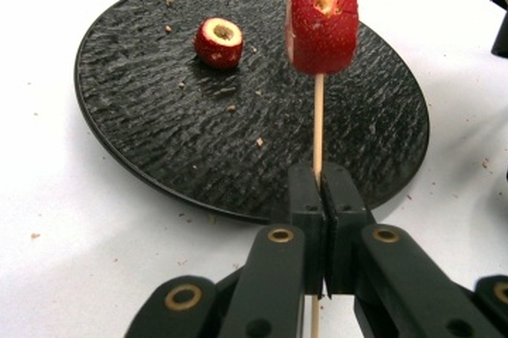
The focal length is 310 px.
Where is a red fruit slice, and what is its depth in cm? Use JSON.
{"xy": [322, 20], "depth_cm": 8.2}
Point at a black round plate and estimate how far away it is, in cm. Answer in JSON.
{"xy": [155, 99], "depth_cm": 16.3}
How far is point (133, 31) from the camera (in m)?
0.182
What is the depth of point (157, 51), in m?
0.184
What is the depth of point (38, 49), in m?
0.182
